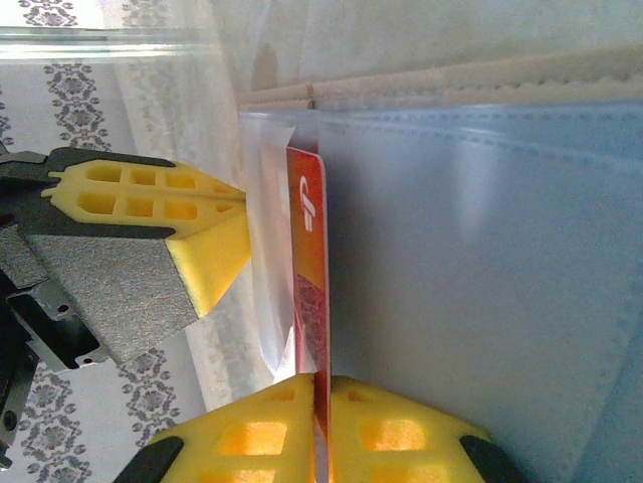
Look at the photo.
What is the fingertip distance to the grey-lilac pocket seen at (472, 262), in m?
Approximately 0.049 m.
